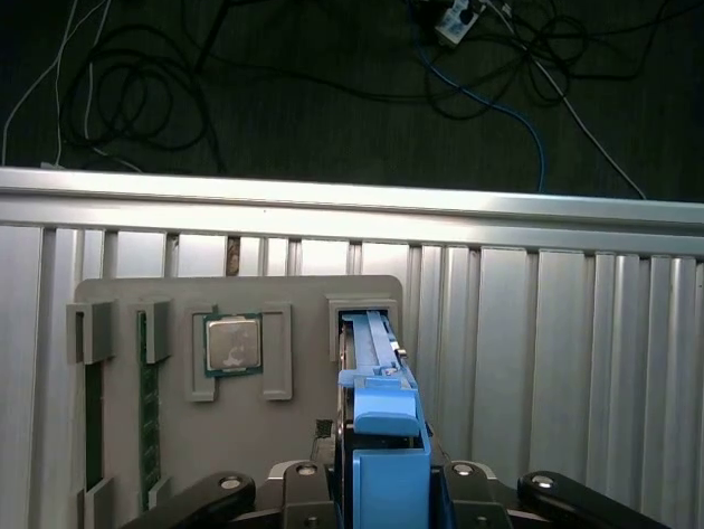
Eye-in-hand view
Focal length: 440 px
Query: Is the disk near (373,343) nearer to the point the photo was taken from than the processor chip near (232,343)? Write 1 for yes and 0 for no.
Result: 1
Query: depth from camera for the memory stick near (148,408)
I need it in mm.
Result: roughly 265 mm
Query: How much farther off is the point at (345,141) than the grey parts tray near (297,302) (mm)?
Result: roughly 849 mm
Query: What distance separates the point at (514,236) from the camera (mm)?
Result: roughly 295 mm
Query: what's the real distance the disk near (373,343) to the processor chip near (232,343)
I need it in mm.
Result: roughly 120 mm
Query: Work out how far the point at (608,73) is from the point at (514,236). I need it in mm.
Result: roughly 1132 mm
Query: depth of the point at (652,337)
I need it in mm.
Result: roughly 297 mm
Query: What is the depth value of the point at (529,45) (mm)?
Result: roughly 1145 mm
